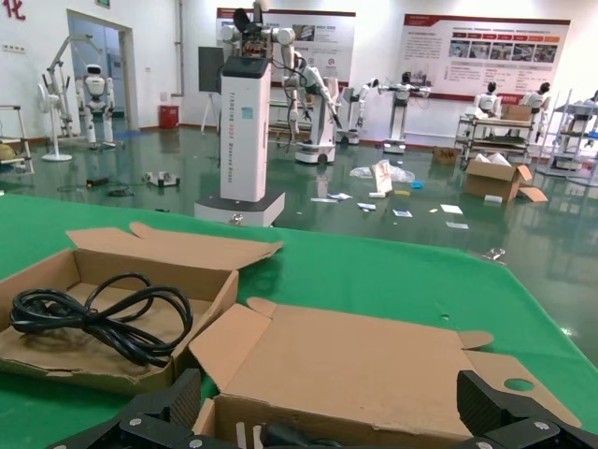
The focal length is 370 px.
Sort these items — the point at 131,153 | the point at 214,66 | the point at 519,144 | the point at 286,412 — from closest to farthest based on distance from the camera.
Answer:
the point at 286,412 → the point at 131,153 → the point at 519,144 → the point at 214,66

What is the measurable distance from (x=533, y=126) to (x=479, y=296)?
22.985ft

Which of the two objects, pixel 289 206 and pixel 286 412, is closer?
pixel 286 412

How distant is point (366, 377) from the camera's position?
13.63 inches

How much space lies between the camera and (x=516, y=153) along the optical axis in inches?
241.29

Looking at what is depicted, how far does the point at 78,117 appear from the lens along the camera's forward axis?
567.9cm

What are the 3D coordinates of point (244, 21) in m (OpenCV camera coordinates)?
(-0.379, -1.367, 2.428)

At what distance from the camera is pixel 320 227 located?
3147 millimetres

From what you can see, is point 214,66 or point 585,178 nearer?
point 585,178

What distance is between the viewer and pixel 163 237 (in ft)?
2.29

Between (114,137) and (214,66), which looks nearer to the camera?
(114,137)

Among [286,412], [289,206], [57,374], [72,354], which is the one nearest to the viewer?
[286,412]

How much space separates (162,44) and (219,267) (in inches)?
303.07

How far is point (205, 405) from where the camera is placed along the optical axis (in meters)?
0.28

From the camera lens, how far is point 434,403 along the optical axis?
31.6 cm

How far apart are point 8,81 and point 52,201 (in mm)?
5251

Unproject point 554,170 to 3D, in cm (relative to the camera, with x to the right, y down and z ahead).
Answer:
(418.9, -92.4, 598.5)

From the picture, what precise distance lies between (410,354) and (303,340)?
4.69 inches

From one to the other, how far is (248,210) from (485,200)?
129.87 inches

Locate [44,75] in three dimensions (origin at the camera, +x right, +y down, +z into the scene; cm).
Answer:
(-347.5, -204.8, 489.9)

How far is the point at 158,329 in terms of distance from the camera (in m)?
0.44

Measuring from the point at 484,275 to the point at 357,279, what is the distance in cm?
23.9

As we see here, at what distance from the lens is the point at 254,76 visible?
2.38 m
